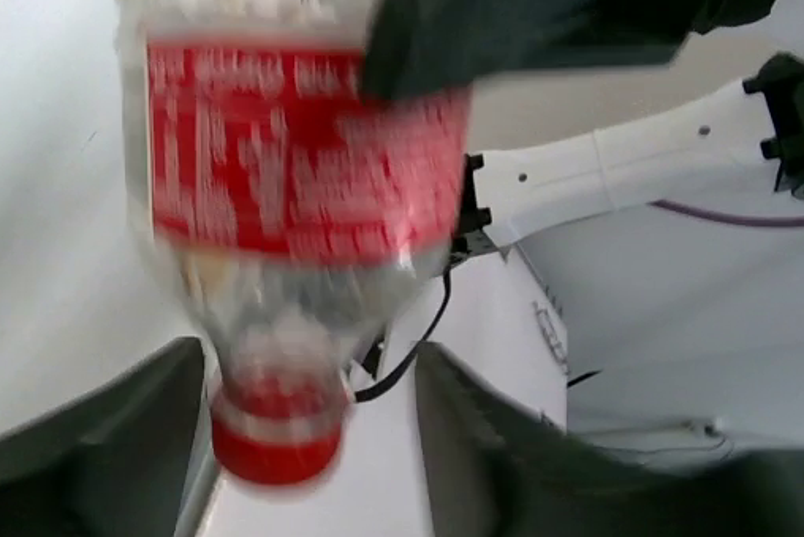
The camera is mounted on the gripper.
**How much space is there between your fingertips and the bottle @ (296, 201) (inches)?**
1.8 in, roughly.

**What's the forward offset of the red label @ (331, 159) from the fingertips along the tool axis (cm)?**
I'd say 0.9 cm.

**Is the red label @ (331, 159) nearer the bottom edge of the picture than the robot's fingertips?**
No.

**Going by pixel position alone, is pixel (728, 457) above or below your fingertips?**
In the photo, pixel (728, 457) is below the fingertips.

